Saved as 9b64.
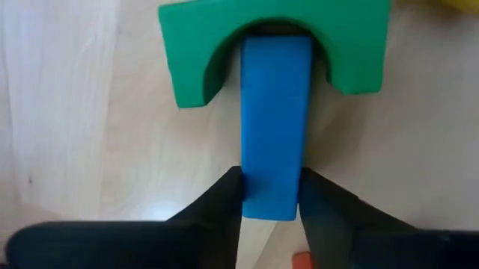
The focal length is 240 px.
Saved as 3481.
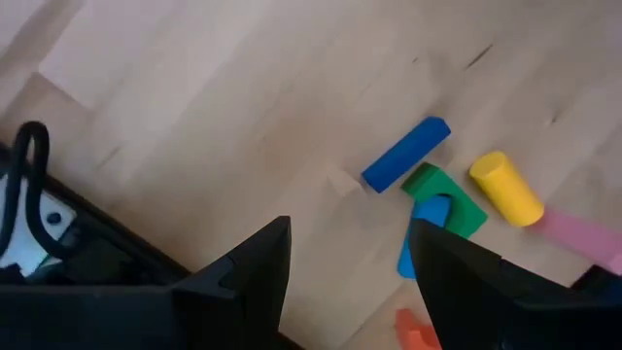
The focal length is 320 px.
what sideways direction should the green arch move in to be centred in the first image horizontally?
left

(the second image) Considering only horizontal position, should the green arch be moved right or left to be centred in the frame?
left

